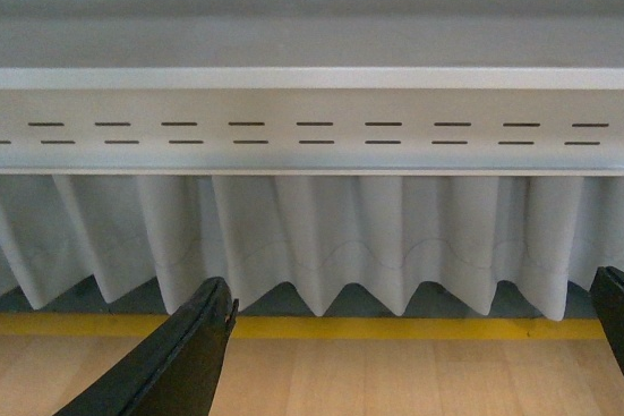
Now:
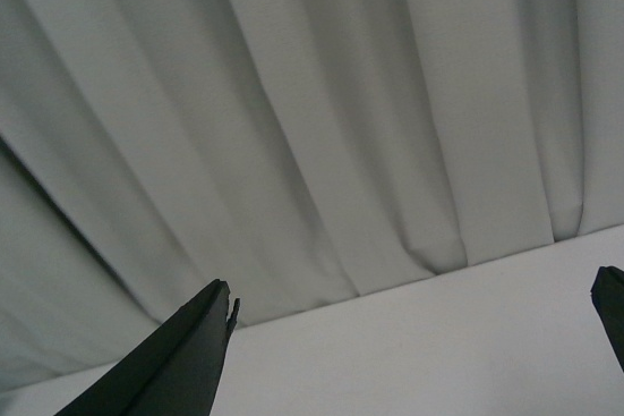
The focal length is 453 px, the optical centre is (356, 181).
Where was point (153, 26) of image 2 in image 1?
out of view
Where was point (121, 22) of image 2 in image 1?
out of view
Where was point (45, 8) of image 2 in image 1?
out of view
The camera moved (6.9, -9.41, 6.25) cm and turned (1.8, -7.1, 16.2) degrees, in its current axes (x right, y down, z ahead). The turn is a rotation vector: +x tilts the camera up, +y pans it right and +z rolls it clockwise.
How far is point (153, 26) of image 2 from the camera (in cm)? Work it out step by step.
Match in image 1: out of view, so can't triangulate
Depth ≈ 32.3 cm
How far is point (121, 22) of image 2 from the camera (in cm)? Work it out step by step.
Match in image 1: out of view, so can't triangulate
Depth ≈ 31.8 cm
